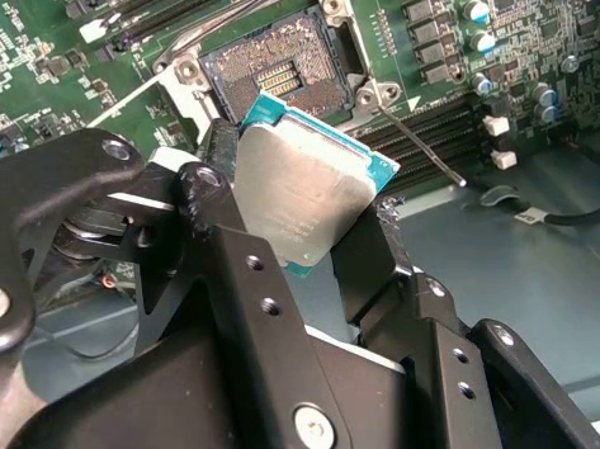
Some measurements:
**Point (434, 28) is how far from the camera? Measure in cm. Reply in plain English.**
It's 22.4 cm away.

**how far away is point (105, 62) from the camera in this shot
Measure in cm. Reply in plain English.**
Its depth is about 22.6 cm.

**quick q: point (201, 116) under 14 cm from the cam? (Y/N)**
N.

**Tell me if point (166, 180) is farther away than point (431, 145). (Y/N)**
N.

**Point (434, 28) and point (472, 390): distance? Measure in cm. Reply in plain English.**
Best guess: 18.0 cm.

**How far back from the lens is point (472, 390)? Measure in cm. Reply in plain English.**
9.0 cm, roughly.

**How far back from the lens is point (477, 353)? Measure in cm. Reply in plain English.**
Estimated at 10.3 cm.

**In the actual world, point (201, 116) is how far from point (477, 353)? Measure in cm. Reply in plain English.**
I get 17.3 cm.

